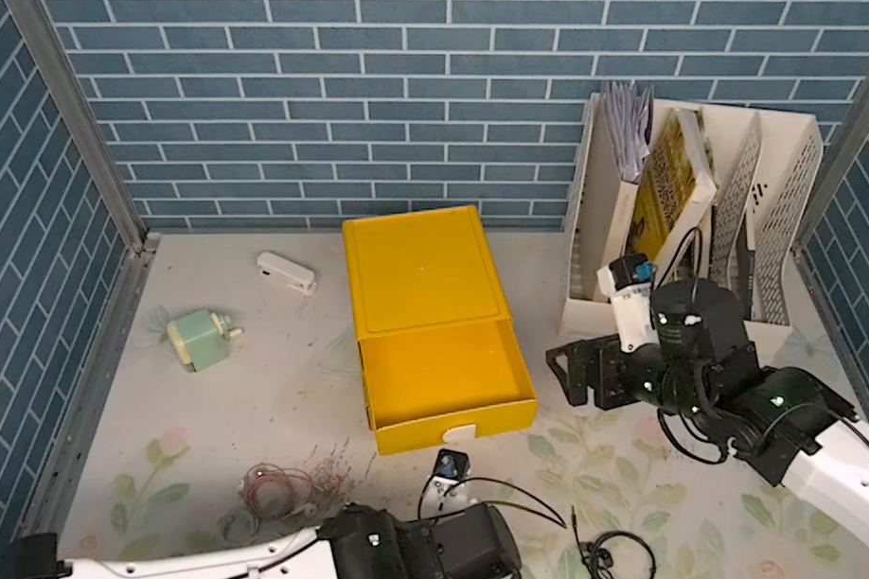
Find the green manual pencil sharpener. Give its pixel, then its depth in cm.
(202, 337), 99.7 cm
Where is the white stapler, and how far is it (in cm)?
(272, 266), 115.1 cm
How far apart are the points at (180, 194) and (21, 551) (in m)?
0.869
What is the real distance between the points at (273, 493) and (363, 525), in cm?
43.5
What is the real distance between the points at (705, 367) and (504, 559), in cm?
22.6
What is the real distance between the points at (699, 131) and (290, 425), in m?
0.721
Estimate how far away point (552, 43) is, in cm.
99.2
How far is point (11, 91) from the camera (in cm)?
93.1
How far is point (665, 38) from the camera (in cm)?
98.9
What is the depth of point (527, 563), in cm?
86.8
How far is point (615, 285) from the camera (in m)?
0.686
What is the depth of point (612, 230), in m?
0.922
